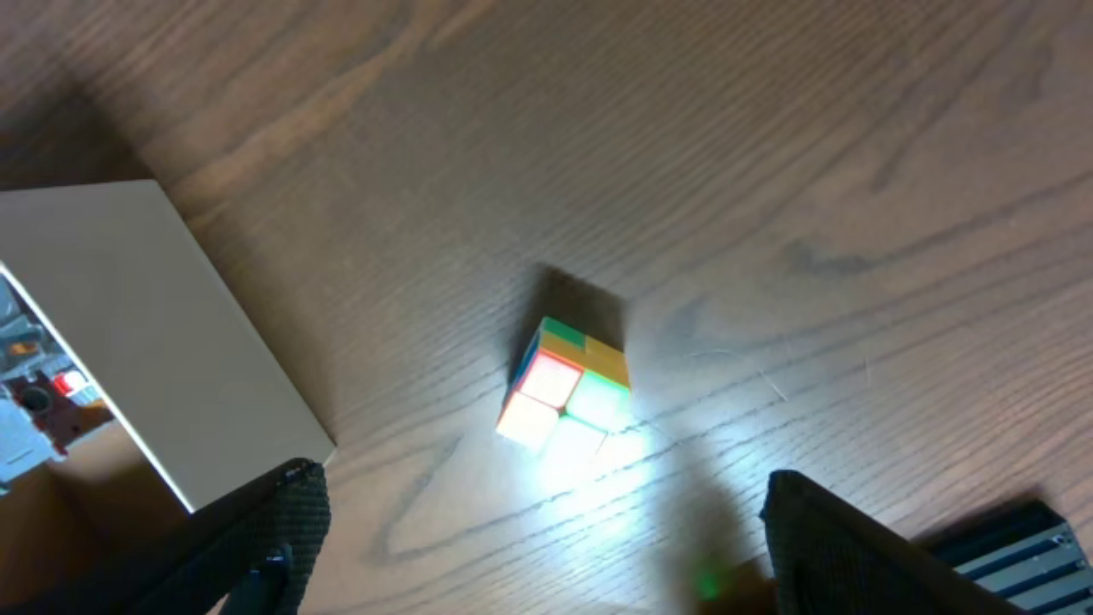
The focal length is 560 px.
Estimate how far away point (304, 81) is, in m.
0.281
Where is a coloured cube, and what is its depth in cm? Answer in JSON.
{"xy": [571, 381], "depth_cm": 26.2}
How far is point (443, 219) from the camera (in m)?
0.295
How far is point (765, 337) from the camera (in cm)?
30.1
